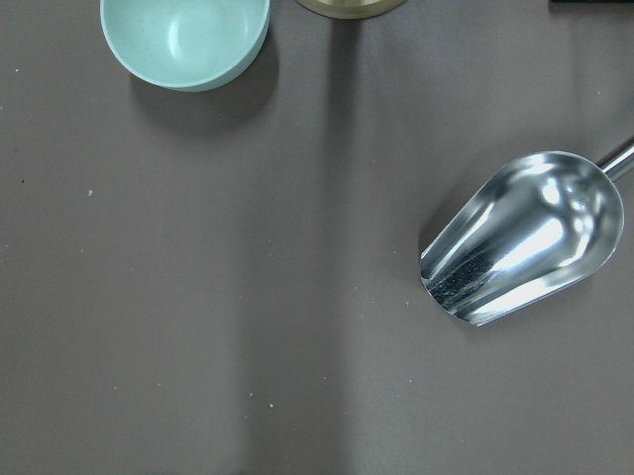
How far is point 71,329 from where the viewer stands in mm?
409

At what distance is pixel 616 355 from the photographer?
0.352 m

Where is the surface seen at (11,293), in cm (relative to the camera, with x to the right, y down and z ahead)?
(-28.1, 5.3, 41.8)

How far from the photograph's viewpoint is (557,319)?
35.8 cm

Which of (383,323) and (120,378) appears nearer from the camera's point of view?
(383,323)

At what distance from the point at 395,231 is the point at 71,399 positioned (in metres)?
0.322

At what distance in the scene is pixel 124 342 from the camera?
40.3cm

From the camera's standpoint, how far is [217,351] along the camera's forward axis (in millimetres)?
392

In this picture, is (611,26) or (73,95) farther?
(73,95)

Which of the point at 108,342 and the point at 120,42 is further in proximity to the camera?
the point at 108,342

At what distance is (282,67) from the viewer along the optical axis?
0.392 m

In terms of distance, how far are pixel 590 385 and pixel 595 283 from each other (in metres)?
0.079

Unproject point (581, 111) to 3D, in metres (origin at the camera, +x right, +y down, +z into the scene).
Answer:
(0.207, -0.098, 0.360)

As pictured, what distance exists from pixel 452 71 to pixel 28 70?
0.381 m

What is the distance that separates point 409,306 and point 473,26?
0.234 metres

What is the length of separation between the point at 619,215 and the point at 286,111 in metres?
0.263

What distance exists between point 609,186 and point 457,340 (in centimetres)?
15.8

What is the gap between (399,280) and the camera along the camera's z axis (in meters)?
0.374

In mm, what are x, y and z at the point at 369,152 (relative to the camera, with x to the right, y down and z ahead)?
(42, -69, 380)

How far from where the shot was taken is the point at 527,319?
361 millimetres

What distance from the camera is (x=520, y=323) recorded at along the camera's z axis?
36.2 centimetres
